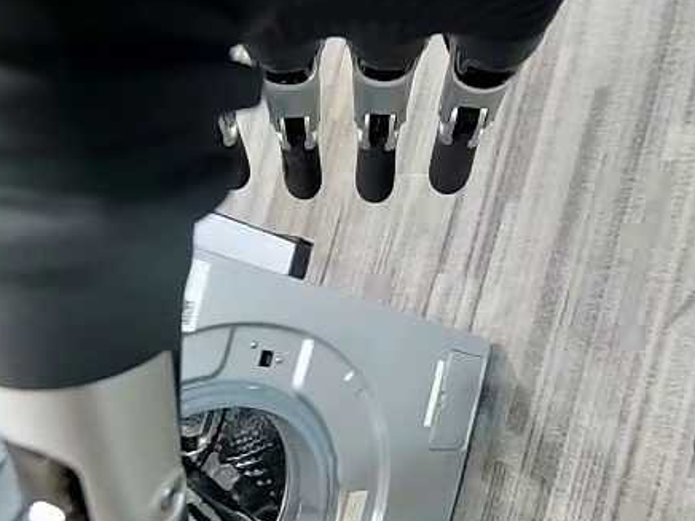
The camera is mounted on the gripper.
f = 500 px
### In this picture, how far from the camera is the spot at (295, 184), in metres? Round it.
0.19 m

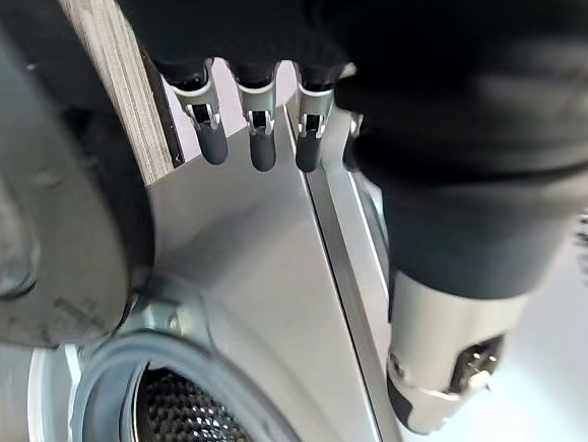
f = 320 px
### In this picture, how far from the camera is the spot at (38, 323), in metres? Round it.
0.27 m

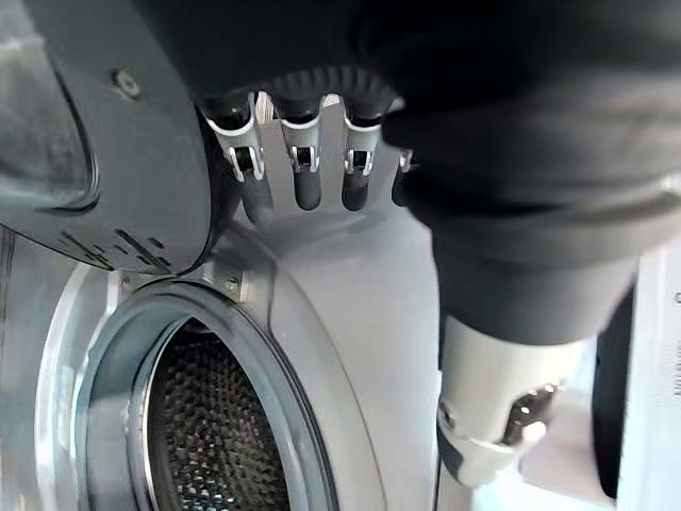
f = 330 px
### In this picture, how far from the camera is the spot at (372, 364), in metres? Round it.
0.20 m

